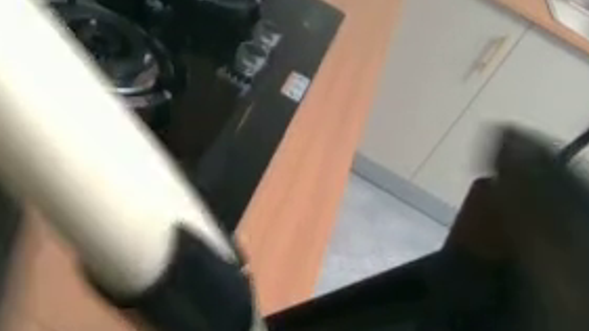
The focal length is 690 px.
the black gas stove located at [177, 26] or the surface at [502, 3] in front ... the black gas stove located at [177, 26]
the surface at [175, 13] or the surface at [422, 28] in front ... the surface at [175, 13]
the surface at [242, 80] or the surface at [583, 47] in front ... the surface at [242, 80]
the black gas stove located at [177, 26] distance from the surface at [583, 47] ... 1.32 m
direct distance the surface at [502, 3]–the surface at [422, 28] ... 0.20 m
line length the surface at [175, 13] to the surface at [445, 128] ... 1.29 m
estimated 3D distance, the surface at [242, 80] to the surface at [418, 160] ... 1.32 m
